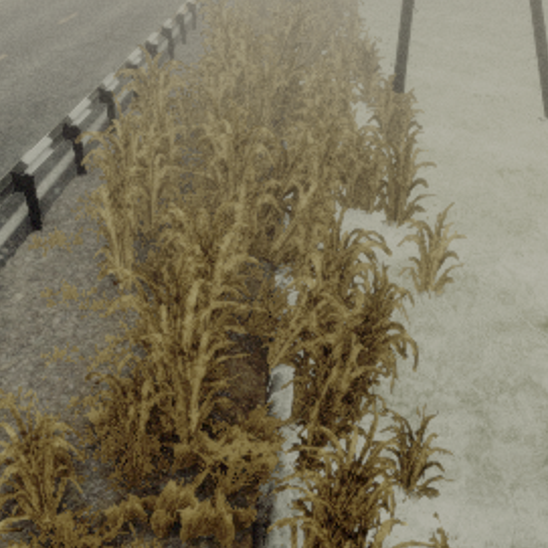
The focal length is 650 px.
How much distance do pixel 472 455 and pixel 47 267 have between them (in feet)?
19.1

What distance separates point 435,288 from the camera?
8.72 metres

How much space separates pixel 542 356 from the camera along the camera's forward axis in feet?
26.5

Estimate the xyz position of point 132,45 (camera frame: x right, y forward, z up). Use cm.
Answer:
(-402, 1873, 667)

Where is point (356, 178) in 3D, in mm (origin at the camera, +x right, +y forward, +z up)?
(1394, 10444, 1588)

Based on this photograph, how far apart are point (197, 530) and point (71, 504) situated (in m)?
1.11

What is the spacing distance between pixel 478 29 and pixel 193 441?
2600cm

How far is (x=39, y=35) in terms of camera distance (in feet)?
63.1

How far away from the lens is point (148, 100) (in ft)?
37.3

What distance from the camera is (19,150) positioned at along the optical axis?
11.8 metres

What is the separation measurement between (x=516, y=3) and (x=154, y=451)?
111 ft

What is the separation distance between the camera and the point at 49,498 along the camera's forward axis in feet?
17.8

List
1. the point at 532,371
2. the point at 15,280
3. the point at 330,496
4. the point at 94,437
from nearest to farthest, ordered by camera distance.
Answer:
the point at 330,496 → the point at 94,437 → the point at 532,371 → the point at 15,280

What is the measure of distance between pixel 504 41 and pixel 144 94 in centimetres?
1891

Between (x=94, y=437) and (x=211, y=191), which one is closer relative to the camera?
(x=94, y=437)

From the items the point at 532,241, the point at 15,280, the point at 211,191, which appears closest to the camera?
the point at 15,280

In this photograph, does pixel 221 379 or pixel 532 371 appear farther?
pixel 532 371

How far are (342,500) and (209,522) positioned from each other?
1.18m

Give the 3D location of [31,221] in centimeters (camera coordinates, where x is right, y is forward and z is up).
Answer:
(-339, 958, 79)

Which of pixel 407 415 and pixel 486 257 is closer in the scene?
pixel 407 415

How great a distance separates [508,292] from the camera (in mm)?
9322

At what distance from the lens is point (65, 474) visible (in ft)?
19.7

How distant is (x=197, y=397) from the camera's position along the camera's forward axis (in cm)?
605
